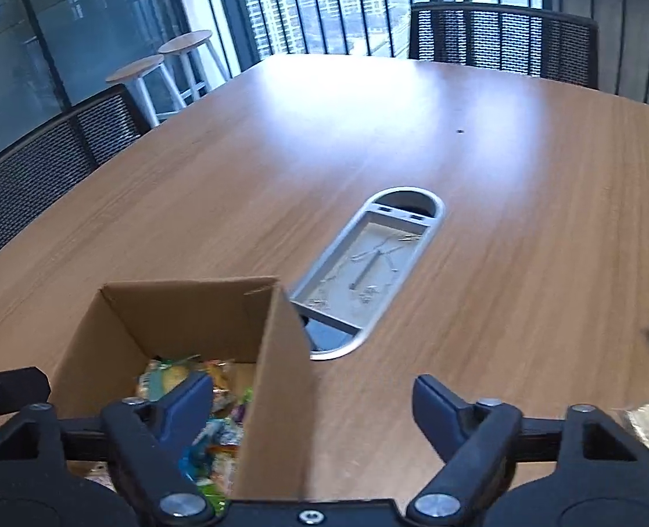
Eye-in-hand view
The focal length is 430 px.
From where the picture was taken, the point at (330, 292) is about 41.3 centimeters away.
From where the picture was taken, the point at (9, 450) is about 6.5 centimeters away.
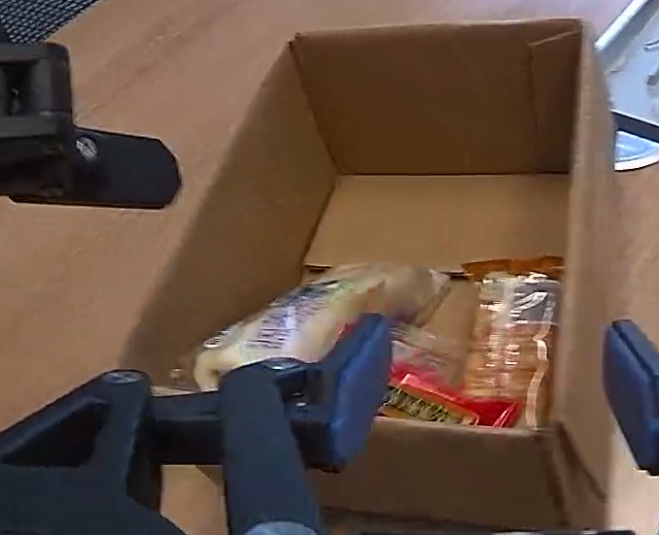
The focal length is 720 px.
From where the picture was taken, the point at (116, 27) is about 67.9 centimeters away.
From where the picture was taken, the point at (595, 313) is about 24.9 centimeters away.
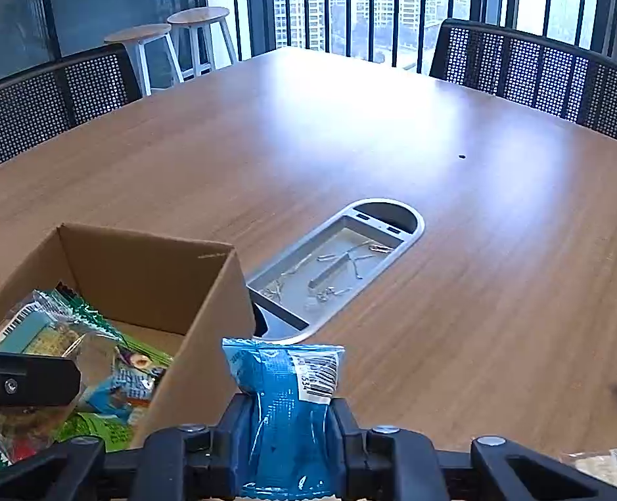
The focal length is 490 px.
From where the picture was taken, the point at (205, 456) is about 9.3 centimeters away.
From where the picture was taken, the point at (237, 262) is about 32.3 centimeters away.
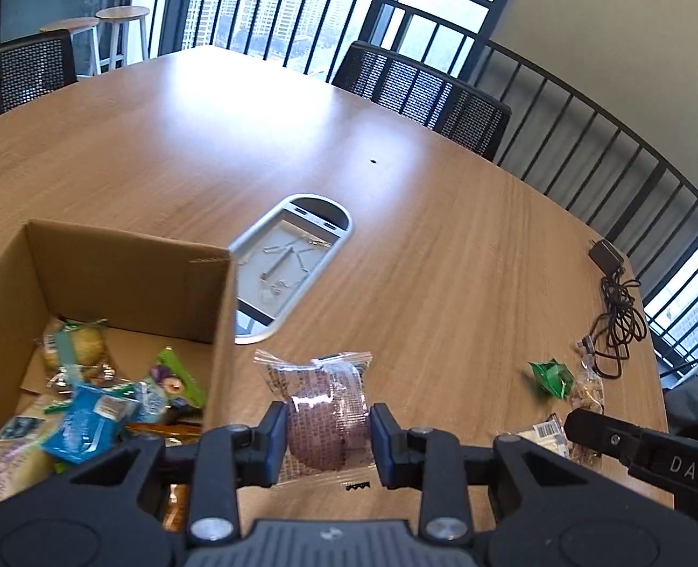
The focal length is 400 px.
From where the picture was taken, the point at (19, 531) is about 4.0 centimeters away.
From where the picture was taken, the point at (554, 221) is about 73.3 centimeters away.
